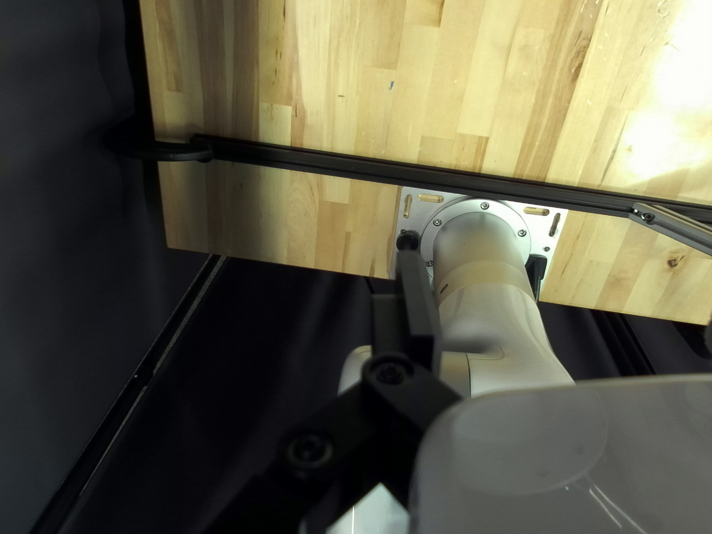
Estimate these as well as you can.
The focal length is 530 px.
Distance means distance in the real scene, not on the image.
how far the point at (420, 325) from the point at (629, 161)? 53.6 centimeters
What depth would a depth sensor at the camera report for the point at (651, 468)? 6.5 centimeters
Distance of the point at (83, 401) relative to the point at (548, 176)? 61.9 centimeters
